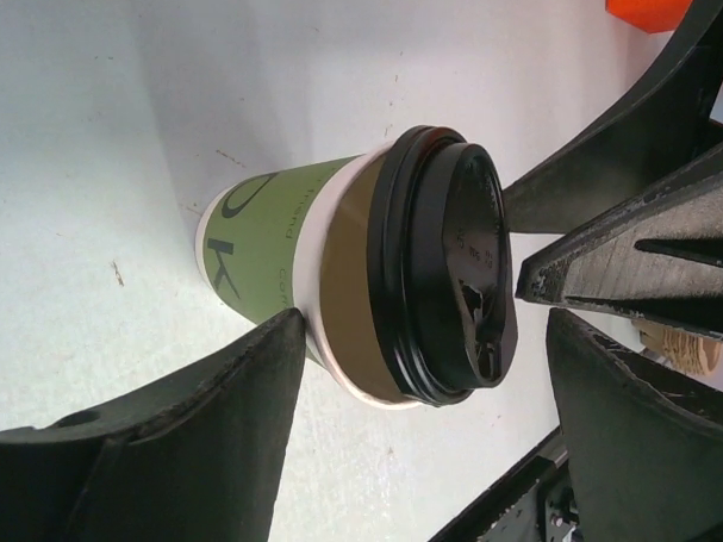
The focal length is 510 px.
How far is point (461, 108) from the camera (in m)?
0.338
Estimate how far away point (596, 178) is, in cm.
19.7
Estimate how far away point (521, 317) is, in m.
0.419
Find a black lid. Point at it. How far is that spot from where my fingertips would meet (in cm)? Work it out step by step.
Where the fingertips would meet: pixel (424, 319), depth: about 14.9 cm
Black lid: pixel (440, 255), depth: about 12.6 cm
Ahead = object depth - fingertip depth = 12.6 - 14.9 = -2.3 cm
Right of the fingertips: about 0.4 cm
Down from the fingertips: about -1.8 cm
Straight-line distance = sqrt(ahead^2 + right^2 + down^2) = sqrt((-2.3)^2 + 0.4^2 + (-1.8)^2) = 2.9 cm
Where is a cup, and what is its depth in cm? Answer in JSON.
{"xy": [359, 238], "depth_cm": 13.4}
